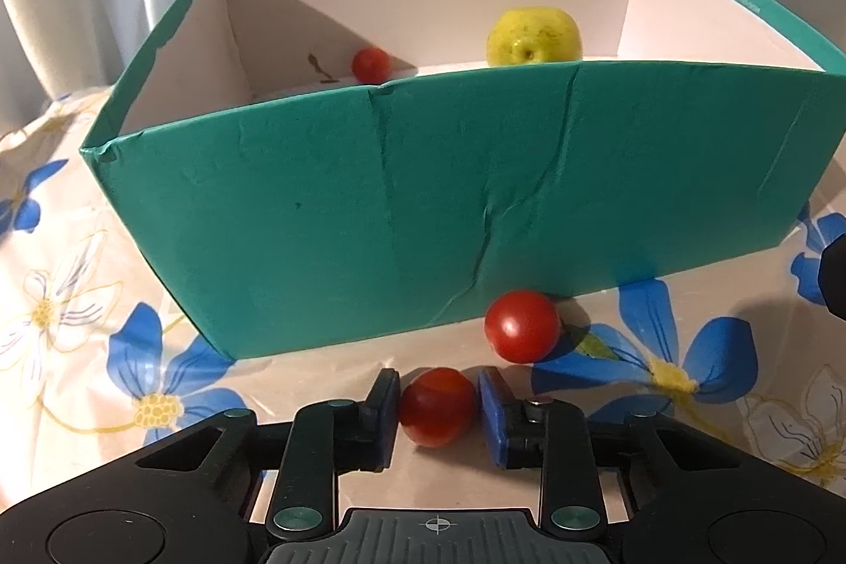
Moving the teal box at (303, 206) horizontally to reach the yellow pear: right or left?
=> right
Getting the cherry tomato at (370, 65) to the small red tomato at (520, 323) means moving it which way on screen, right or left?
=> right
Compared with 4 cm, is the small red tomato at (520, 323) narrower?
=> yes
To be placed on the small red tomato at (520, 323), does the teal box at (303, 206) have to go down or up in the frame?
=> down
